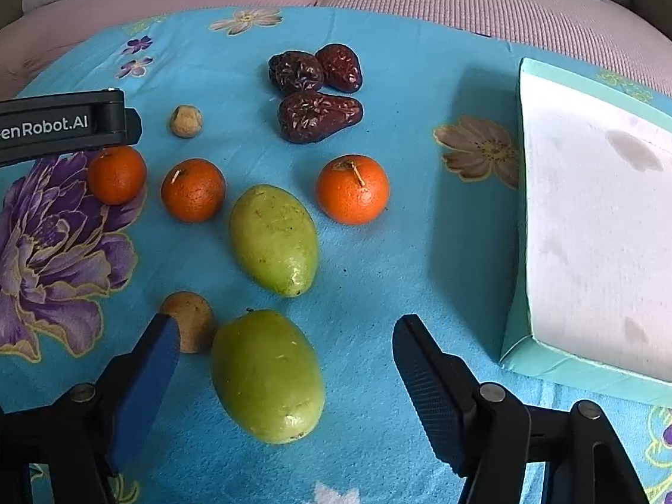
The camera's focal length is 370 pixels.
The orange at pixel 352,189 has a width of 0.035 m.
